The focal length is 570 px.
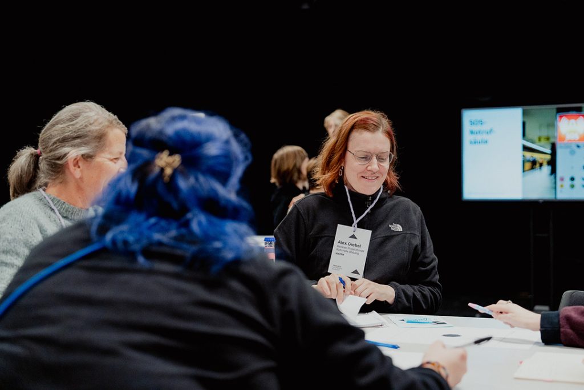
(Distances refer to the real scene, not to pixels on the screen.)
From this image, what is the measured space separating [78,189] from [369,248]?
115cm

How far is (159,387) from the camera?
821 millimetres

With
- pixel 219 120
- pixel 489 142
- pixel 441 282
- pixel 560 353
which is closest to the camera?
pixel 219 120

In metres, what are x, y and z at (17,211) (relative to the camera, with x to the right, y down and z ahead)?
(-0.92, 0.06, 1.91)

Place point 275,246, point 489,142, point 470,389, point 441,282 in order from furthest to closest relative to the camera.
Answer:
point 441,282 → point 489,142 → point 275,246 → point 470,389

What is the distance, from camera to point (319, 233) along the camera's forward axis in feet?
7.75

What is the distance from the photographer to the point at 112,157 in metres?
2.10

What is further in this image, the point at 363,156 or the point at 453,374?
the point at 363,156

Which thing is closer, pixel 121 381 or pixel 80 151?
pixel 121 381

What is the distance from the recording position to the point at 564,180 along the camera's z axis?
505 cm

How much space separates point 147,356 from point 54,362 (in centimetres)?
15

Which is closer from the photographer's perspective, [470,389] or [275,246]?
[470,389]

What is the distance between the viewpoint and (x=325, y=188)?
2.46 m

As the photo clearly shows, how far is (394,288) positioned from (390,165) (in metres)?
0.58

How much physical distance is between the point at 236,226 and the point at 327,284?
1.17 m

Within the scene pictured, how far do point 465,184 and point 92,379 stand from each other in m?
4.97

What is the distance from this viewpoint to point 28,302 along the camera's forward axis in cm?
89

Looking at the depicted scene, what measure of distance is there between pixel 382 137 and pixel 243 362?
1644mm

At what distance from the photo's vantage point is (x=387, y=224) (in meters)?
2.38

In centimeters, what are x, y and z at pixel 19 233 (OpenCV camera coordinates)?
(-89, 13, 185)

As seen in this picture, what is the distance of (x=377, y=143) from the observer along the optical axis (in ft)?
7.70

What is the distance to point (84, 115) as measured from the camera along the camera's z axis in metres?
2.04

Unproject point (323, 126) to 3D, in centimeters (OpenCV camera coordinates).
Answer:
(37, -80, 667)
